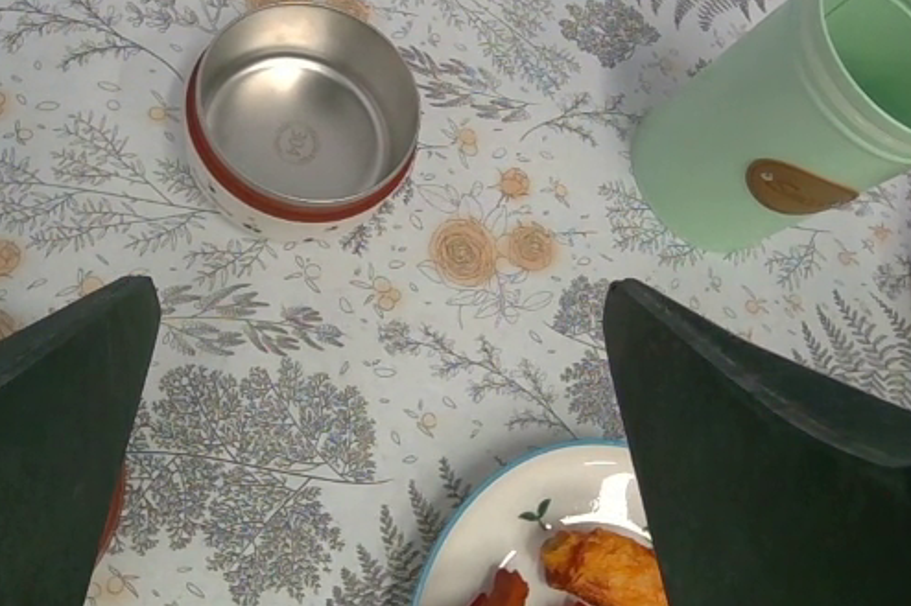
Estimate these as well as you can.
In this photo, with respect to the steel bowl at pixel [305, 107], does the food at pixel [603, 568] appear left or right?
Right.

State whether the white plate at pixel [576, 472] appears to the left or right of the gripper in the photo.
Right.

